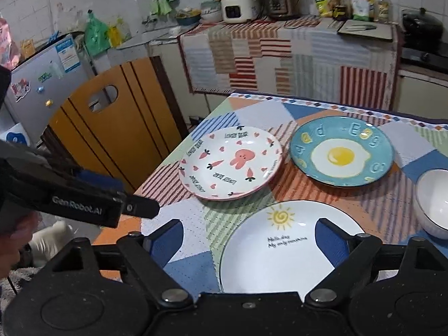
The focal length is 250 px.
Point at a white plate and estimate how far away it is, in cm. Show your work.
Pixel: (228, 164)
Endpoints: (180, 180), (280, 146)
Size in the image = √((280 − 180)² + (180 − 146)²) = 106 px
Physical size ≈ 19.8 cm
Distance = focal length × physical size / size in the image = 250 × 19.8 / 106 = 46.7 cm
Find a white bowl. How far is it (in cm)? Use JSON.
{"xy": [445, 202], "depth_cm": 31.4}
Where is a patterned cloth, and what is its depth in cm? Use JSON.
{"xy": [301, 58], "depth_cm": 124.8}
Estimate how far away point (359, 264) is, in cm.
7.2
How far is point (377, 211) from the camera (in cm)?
36.3
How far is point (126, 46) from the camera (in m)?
1.83
